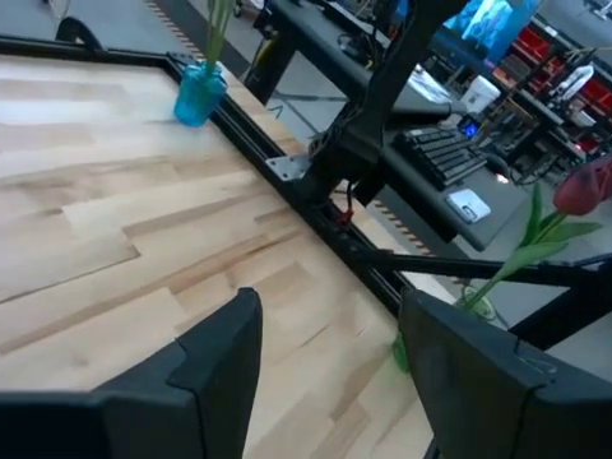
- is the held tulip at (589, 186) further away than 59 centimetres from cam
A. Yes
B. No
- B. No
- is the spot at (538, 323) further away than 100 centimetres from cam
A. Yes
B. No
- B. No
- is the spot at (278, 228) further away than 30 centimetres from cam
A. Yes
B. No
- A. Yes
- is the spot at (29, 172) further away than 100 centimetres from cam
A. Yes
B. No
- B. No
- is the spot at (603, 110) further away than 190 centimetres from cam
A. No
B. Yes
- B. Yes
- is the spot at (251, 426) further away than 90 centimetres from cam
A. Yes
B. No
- B. No
